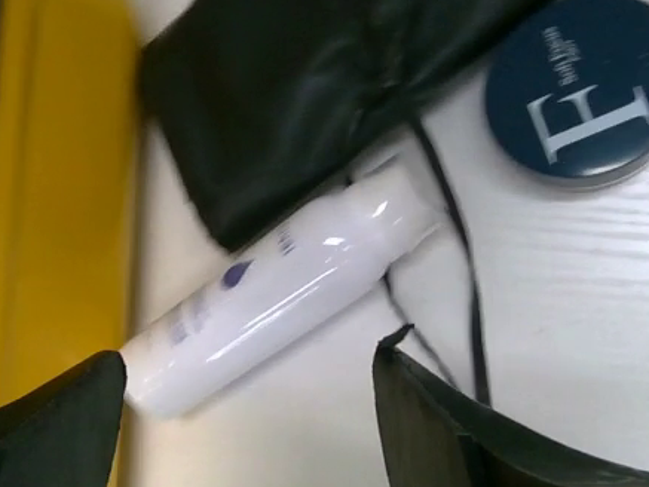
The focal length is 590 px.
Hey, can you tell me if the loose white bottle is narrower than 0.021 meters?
Nope.
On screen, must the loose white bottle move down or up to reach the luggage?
up
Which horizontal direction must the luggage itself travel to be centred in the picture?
right
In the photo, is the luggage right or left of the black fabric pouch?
left
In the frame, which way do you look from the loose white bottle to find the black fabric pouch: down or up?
up
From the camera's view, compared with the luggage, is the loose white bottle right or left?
right
